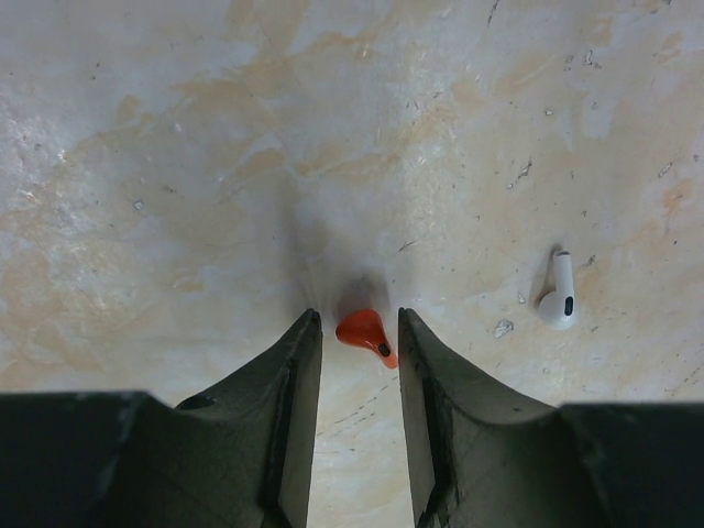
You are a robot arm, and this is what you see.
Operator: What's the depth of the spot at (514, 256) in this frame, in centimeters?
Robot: ~16.2 centimeters
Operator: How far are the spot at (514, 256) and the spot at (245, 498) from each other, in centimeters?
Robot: ~13.1 centimeters
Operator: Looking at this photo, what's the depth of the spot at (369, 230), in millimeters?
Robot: ~142 millimeters
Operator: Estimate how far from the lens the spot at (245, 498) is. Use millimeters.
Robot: ~60 millimeters
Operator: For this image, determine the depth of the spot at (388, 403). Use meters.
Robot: ~0.181 meters
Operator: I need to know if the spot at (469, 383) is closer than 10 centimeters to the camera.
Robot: Yes
